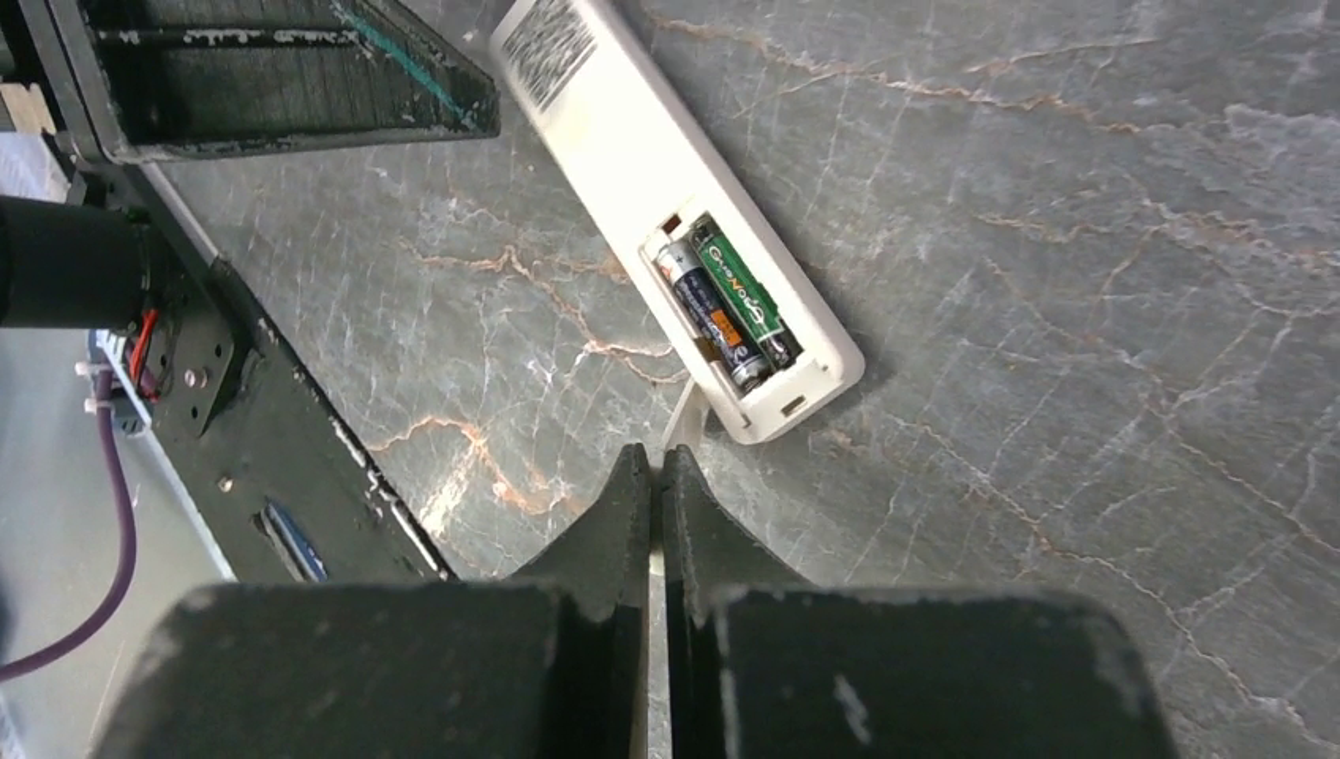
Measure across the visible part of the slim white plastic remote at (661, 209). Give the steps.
Real size: about 3.8 cm
Endpoints: (610, 245), (725, 165)
Apparent size = sqrt((725 - 610)^2 + (245 - 165)^2) = 140 px
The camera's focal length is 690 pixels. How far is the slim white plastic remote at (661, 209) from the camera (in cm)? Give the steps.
Depth = focal length * real size / apparent size = 690 * 3.8 / 140 = 18.7 cm
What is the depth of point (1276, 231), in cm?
13.2
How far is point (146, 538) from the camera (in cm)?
39.1
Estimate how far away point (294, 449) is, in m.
0.308
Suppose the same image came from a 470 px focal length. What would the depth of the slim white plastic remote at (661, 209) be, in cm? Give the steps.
Depth = focal length * real size / apparent size = 470 * 3.8 / 140 = 12.8 cm
